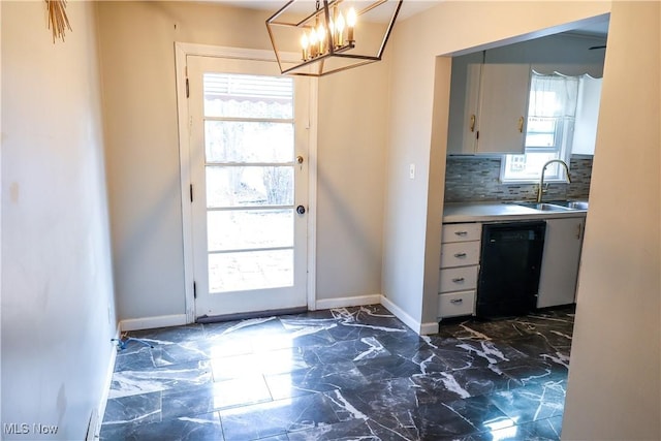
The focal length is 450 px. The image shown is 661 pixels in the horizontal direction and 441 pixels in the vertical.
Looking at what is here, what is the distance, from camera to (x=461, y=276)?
11.3 feet

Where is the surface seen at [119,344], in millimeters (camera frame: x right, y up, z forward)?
(-1412, -828, 2990)

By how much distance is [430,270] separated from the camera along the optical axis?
3291 mm

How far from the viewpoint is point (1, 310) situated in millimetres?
1016

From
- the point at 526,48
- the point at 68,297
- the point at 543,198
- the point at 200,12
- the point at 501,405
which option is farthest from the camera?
the point at 543,198

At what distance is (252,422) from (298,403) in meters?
0.29

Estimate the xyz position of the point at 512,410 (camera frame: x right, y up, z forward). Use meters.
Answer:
(0.99, -1.03, 2.42)

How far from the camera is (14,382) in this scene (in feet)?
3.56

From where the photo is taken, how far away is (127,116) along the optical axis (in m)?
3.05

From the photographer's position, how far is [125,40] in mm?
2973

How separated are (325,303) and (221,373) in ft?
4.11

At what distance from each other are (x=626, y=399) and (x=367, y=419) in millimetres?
1229

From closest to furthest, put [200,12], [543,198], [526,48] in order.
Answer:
[200,12], [526,48], [543,198]

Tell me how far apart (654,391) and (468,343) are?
1.85 m

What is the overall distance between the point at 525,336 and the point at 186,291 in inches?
102

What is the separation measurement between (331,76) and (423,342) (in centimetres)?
212

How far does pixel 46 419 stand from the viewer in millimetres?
1312

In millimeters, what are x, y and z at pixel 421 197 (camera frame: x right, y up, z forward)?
(660, 164, 3232)

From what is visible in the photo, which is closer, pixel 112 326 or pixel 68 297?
pixel 68 297

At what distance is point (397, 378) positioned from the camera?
274cm

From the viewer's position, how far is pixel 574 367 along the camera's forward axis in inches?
67.9

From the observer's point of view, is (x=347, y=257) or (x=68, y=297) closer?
(x=68, y=297)
